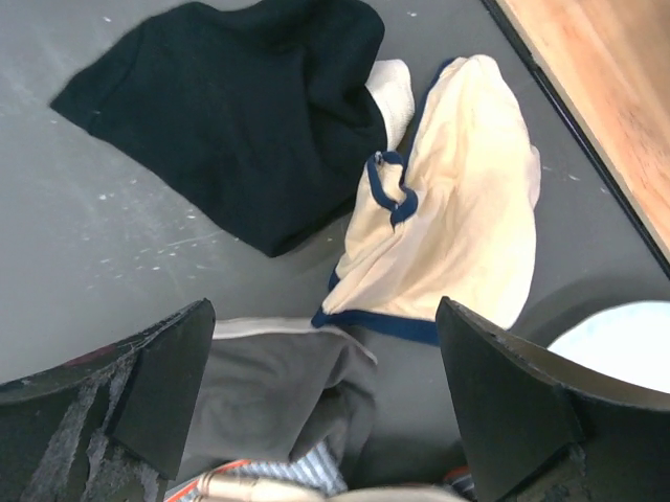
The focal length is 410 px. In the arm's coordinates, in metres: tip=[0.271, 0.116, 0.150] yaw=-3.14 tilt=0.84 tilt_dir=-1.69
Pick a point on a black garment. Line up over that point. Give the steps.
Black garment: at (247, 107)
Spot straight below the gripper: (300, 276)
Gap right in the picture: about -0.034 m
Gap up in the picture: about 0.102 m
Picture right, in the arm's axes = (cos(yaw), sin(yaw)) = (cos(-3.14), sin(-3.14)) = (-1.000, -0.002)
Picture up, in the arm's axes = (-sin(yaw), cos(yaw)) = (0.002, -1.000)
Move = gap right * picture right + gap up * picture up = -0.034 * (-1.000, -0.002) + 0.102 * (0.002, -1.000) = (0.034, -0.102) m
Goal = tip + move = (0.271, 0.116) + (0.034, -0.102) = (0.305, 0.014) m
Length of the move = sqrt(0.034^2 + (-0.102)^2) = 0.108 m
Lined up before the move (within 0.02 m)? 0.108 >= 0.02, so no
